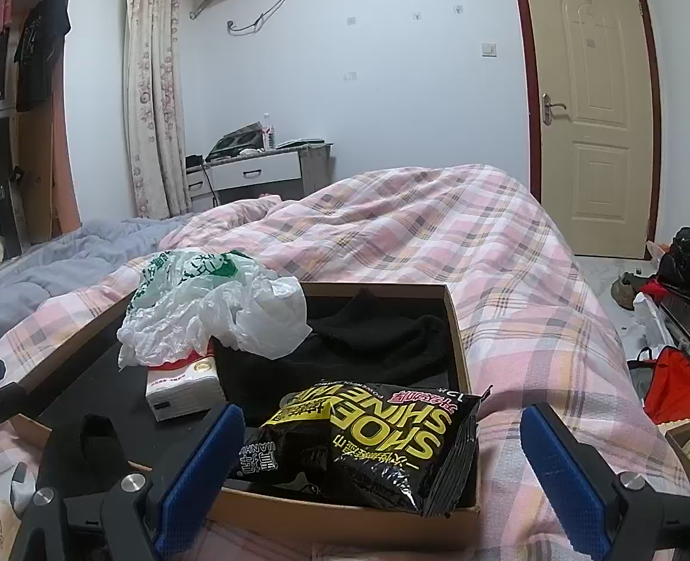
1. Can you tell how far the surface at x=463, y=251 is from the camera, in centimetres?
48.0 centimetres or so.
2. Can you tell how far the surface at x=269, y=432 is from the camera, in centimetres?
14.0 centimetres or so.
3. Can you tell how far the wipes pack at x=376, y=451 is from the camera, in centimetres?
11.5 centimetres or so.
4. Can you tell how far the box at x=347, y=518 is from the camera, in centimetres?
11.3 centimetres or so.
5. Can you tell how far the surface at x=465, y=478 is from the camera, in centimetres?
10.7 centimetres or so.
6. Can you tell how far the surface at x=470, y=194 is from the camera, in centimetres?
61.7 centimetres or so.
